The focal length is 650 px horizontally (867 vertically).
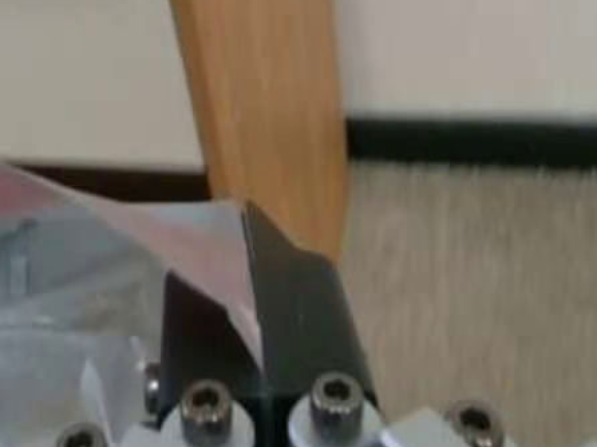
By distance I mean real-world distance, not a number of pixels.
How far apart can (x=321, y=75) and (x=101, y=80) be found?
0.291m

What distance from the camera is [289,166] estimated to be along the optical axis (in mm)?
540

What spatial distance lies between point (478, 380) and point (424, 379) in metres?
0.047

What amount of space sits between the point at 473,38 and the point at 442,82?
0.054 m

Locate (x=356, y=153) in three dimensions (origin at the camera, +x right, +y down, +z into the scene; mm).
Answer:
(68, -65, 819)

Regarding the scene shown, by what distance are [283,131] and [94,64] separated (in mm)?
169

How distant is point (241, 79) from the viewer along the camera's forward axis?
42.4 cm

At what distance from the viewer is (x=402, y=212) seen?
2.534 feet

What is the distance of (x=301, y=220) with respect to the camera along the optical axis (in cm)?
57.9

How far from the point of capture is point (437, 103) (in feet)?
2.642

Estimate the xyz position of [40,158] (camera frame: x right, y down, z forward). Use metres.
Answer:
(-0.187, -0.035, 0.454)

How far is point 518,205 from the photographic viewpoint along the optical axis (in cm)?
76.3

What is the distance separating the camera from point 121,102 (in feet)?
1.337

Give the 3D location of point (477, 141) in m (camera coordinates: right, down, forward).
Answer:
(0.204, -0.073, 0.799)

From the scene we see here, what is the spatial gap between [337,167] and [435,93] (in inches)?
5.84

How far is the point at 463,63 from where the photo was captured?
0.773 meters

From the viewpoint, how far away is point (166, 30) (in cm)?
36.3
